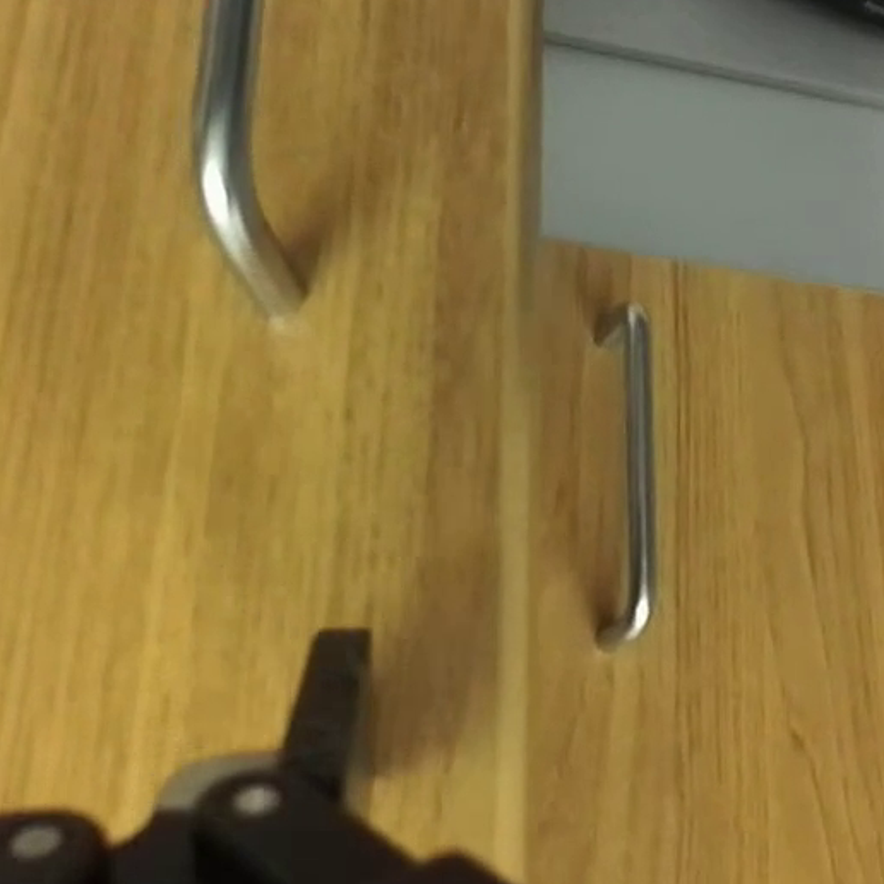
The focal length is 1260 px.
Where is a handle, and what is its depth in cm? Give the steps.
Position in the image: (619, 324)
Edges: (625, 304), (627, 645)
Size in pixels = sqrt((627 - 625)^2 + (645 - 304)^2) = 341 px
Physical size ≈ 10.7 cm
Depth = focal length * physical size / size in pixels = 1260 * 10.7 / 341 = 39.5 cm
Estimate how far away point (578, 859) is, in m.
0.35
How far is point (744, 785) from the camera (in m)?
0.37
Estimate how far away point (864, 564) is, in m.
0.41
